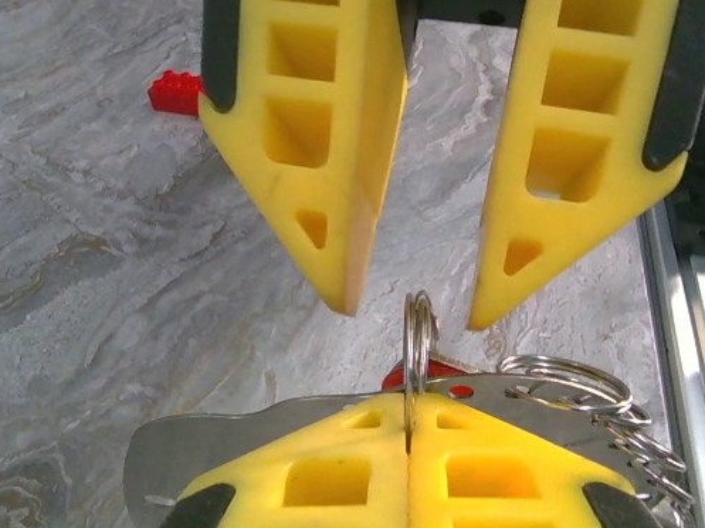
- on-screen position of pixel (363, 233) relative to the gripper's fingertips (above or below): above
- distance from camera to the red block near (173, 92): 45.8 cm
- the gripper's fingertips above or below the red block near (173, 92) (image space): below
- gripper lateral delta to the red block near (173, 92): 19.0 cm to the left
